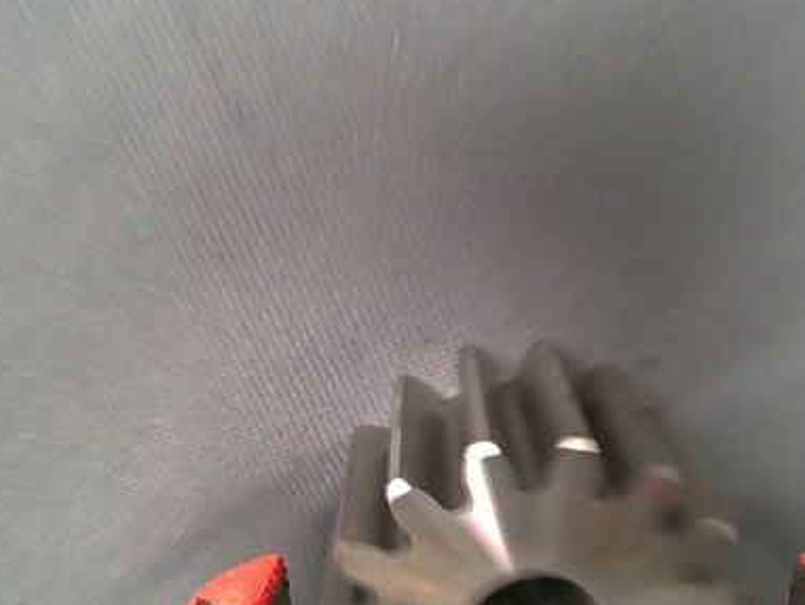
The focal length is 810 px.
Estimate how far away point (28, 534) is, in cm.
11.7
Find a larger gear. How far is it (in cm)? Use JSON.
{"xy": [484, 504], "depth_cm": 8.2}
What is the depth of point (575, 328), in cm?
11.2
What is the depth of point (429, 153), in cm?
10.3
